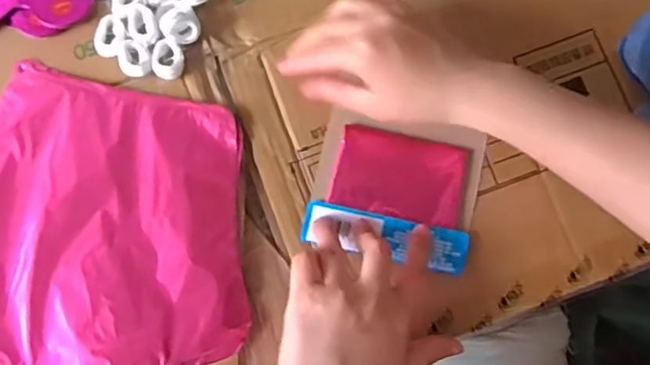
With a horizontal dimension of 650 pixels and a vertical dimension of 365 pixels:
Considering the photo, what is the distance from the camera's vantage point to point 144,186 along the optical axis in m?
0.421

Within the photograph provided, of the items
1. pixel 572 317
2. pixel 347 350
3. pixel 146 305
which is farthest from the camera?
pixel 572 317

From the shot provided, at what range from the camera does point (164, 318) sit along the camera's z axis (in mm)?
406

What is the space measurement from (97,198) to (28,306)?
8.5 cm

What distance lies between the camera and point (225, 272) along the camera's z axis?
16.22 inches

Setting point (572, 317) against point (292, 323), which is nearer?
point (292, 323)

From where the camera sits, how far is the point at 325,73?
1.260ft

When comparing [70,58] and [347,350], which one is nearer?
[347,350]

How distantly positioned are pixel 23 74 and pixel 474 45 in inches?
13.20

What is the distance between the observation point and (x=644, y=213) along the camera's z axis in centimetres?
35.3

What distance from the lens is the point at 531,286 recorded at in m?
0.423

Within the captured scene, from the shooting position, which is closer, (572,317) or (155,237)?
(155,237)

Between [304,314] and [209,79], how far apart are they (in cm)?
19.3

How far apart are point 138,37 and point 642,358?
31.38 inches

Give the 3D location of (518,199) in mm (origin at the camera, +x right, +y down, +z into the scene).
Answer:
(139, 12, 431)

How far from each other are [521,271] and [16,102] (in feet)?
1.253

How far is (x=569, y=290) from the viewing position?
421mm

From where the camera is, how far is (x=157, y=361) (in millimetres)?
399

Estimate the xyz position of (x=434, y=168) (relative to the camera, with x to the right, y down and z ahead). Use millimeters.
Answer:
(79, -10, 434)

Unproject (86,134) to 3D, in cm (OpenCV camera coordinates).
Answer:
(-16.9, -3.4, 42.8)

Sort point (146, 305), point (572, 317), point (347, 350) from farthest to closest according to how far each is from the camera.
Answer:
point (572, 317)
point (146, 305)
point (347, 350)

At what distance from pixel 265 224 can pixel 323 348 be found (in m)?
0.114

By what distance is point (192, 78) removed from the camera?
1.451 feet
